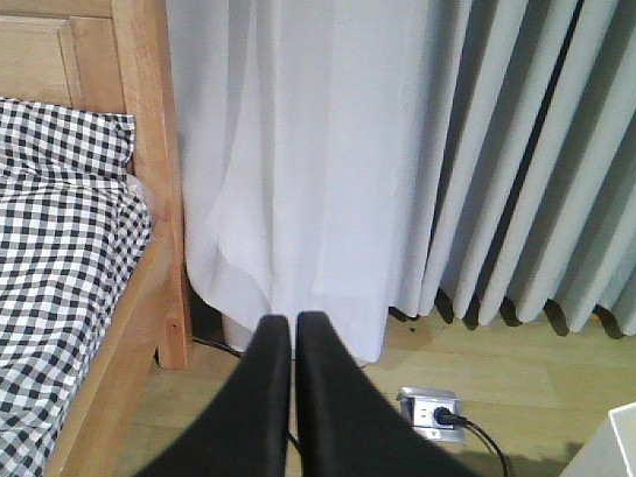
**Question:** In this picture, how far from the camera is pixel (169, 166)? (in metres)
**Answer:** 0.956

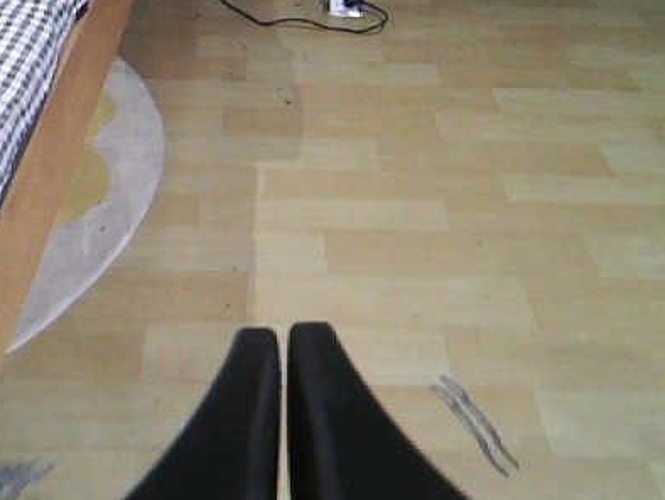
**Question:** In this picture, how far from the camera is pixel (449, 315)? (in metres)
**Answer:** 1.466

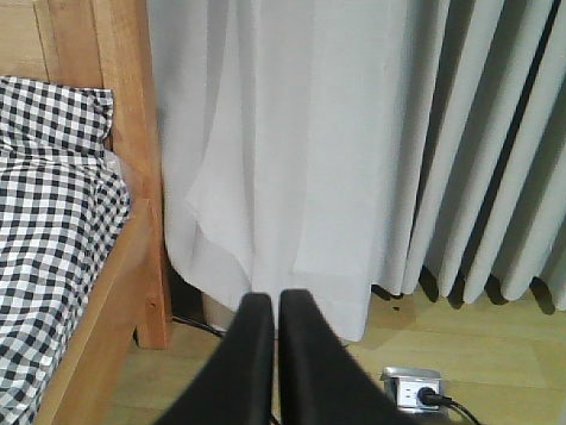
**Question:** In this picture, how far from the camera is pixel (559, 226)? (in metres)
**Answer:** 1.306

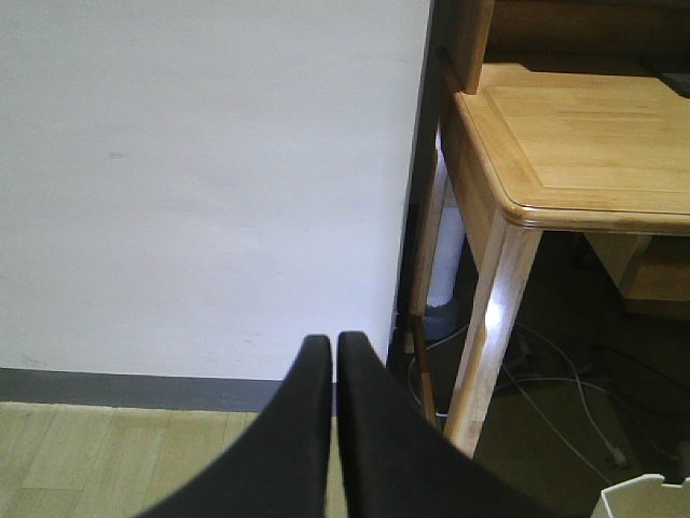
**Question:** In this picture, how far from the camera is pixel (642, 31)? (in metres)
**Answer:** 0.903

